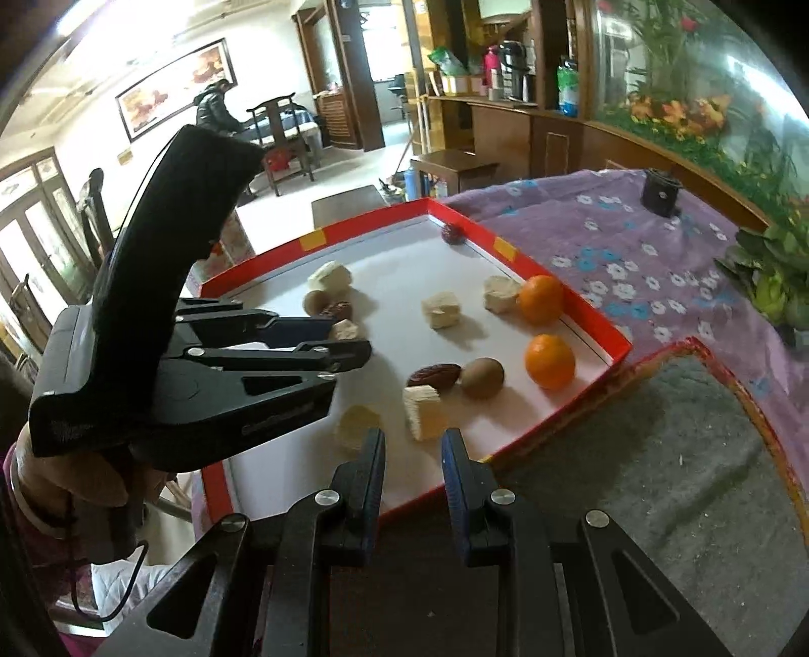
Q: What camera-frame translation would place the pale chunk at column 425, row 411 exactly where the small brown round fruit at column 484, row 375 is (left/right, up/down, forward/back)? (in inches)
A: right by 1.3, up by 0.7, forward by 0.7
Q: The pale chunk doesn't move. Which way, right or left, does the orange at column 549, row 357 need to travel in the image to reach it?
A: left
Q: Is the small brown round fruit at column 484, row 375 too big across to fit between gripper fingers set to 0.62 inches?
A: yep
